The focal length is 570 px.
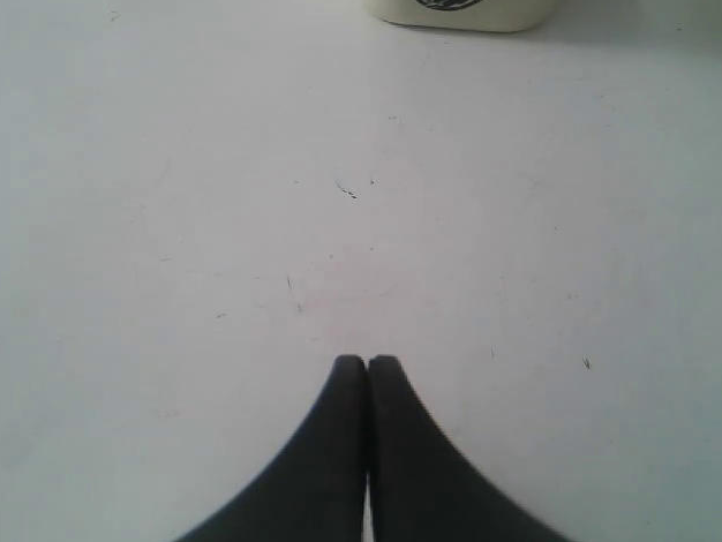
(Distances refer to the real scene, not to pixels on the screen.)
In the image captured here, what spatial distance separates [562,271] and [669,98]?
0.189 meters

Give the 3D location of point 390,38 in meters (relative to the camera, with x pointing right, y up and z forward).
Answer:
(0.022, 0.176, 0.423)

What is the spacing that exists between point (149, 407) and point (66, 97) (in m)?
0.238

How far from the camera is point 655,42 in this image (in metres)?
0.433

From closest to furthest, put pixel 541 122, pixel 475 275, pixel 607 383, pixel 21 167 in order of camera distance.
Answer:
pixel 607 383, pixel 475 275, pixel 21 167, pixel 541 122

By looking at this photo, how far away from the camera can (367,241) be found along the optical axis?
0.952ft

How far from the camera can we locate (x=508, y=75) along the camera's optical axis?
397mm

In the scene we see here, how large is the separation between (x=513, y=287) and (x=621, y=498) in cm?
9.9

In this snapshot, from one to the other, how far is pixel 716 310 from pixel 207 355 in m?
0.235

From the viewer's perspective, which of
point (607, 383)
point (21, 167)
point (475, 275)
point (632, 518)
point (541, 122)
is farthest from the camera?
point (541, 122)

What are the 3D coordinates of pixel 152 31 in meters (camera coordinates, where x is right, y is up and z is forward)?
(-0.156, 0.180, 0.422)

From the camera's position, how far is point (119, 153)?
328mm

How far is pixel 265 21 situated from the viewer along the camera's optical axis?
1.434 feet

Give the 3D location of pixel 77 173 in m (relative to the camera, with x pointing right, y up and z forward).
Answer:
(-0.157, 0.054, 0.316)

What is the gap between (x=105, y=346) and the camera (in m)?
0.245

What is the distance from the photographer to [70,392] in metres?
0.231

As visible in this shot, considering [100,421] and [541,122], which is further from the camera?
[541,122]

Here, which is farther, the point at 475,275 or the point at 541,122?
the point at 541,122

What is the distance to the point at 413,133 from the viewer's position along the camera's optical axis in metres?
0.351

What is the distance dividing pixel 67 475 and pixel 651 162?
338 mm

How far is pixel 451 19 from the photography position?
0.416m

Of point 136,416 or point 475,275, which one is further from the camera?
point 475,275
